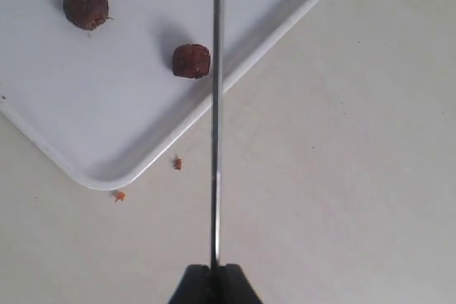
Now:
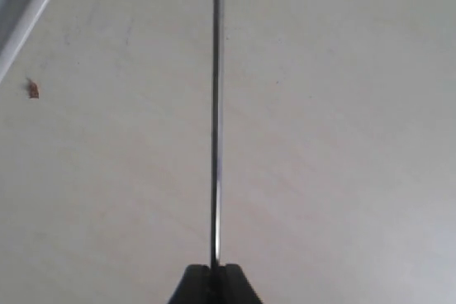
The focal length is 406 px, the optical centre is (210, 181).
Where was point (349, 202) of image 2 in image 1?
[394, 284]
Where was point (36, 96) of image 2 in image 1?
[180, 168]
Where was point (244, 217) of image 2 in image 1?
[314, 286]
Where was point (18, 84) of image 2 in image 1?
[168, 159]
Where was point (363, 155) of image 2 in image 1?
[406, 247]
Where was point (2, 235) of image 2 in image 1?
[119, 277]
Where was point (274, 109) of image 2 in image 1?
[347, 203]
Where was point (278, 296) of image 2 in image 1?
out of view
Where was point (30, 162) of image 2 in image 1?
[159, 218]
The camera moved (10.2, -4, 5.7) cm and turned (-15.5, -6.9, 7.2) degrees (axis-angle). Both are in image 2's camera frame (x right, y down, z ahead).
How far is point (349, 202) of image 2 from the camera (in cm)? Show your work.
In image 1: (394, 284)
Lens distortion: small
Without the rotation = (394, 284) rotated by (15.5, 6.9, -7.2) degrees = (456, 147)
Parallax in x = 456 - 349 = 107 px
Pixels from centre = 456 - 210 = 246 px
Depth = (focal length * move right - pixels from centre * move ahead) / parallax = (406 * 10.2 - 246 * 5.7) / 107 = (4141.2 - 1402.2) / 107 = 2739 / 107 = 25.6 cm
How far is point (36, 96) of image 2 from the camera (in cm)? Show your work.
In image 1: (180, 168)
Lens distortion: small
Without the rotation = (180, 168) rotated by (15.5, 6.9, -7.2) degrees = (220, 56)
Parallax in x = 220 - 36 = 184 px
Pixels from centre = 220 - 210 = 10 px
Depth = (focal length * move right - pixels from centre * move ahead) / parallax = (406 * 10.2 - 10 * 5.7) / 184 = (4141.2 - 57) / 184 = 4084.2 / 184 = 22.2 cm
